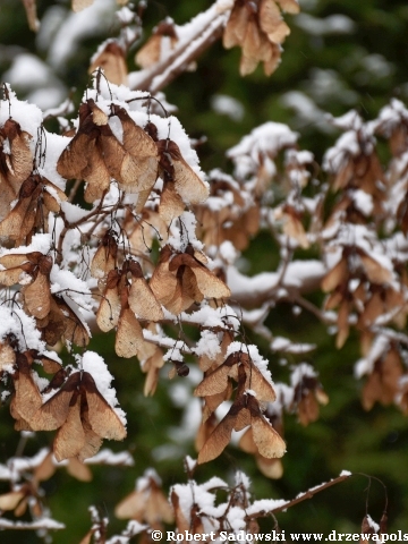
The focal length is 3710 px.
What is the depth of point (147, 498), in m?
1.855
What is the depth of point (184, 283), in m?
1.589
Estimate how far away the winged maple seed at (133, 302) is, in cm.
157.6
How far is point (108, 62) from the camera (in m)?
1.869
